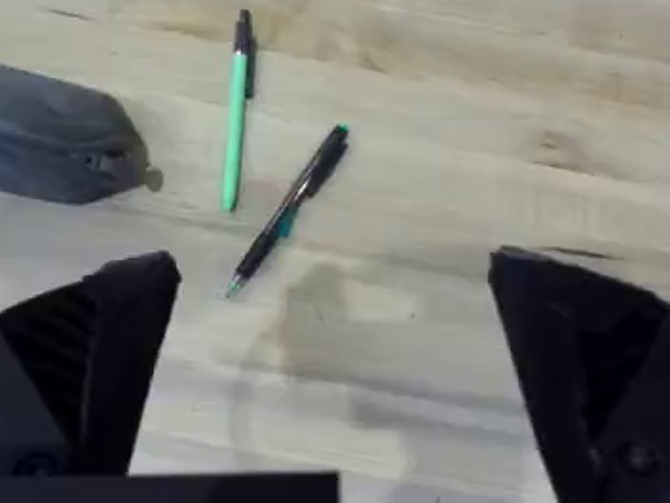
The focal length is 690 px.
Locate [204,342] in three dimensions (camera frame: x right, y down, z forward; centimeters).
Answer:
(-9.2, 6.4, 49.1)

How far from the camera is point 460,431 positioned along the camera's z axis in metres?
0.49

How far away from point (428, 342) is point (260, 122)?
0.20 metres

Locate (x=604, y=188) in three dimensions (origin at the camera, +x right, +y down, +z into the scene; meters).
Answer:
(0.194, -0.045, 0.500)

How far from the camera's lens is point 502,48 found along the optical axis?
503 millimetres

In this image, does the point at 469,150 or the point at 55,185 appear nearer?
the point at 55,185

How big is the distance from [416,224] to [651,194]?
0.562ft

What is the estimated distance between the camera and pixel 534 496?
491 millimetres

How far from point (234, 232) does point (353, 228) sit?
0.09 meters

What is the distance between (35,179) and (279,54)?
0.19m

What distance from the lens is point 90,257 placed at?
492 millimetres

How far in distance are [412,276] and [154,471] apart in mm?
225

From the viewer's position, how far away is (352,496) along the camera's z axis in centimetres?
48.8

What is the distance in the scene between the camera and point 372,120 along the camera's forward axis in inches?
19.64

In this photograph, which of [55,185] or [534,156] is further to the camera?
[534,156]

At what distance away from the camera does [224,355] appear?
0.49 metres

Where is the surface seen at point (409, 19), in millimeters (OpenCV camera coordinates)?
(54, -170, 502)

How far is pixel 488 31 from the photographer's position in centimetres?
50.3

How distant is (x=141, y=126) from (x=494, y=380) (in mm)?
310

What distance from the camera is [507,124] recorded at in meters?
0.50

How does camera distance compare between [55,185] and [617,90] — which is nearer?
[55,185]
